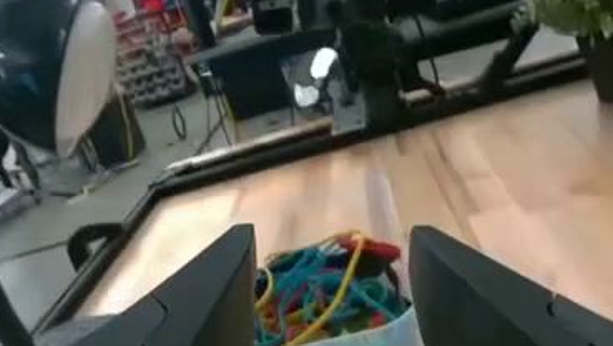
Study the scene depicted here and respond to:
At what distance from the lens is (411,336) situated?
0.29 meters

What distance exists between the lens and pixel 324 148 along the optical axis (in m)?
0.56

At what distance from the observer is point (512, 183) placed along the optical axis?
1.300ft

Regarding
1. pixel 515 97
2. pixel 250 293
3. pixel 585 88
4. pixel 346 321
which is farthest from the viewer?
pixel 515 97

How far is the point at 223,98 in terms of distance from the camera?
789 millimetres

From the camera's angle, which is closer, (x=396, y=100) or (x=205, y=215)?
(x=205, y=215)

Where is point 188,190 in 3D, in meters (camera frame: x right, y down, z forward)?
(-0.130, 0.019, 0.590)

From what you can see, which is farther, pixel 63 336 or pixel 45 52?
pixel 63 336

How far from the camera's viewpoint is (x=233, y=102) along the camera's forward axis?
782mm

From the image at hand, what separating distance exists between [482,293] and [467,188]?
347mm

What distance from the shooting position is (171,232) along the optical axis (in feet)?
1.64

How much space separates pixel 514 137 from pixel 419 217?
0.12 metres

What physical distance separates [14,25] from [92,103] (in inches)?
2.58

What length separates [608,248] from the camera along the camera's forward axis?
0.31 meters

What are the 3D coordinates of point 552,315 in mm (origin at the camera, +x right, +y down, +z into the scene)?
(31, 18, 70)

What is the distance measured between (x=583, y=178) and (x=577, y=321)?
34.5 cm

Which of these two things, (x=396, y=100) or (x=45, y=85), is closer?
(x=45, y=85)

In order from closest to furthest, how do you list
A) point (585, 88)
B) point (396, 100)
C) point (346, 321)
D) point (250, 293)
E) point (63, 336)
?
1. point (250, 293)
2. point (346, 321)
3. point (63, 336)
4. point (585, 88)
5. point (396, 100)

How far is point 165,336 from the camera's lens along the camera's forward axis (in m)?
0.06

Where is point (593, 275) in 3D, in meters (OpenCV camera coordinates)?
(0.156, 0.055, 0.299)

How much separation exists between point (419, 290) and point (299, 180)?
41.1 cm

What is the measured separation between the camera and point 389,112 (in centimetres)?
56.8

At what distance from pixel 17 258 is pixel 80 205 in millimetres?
465
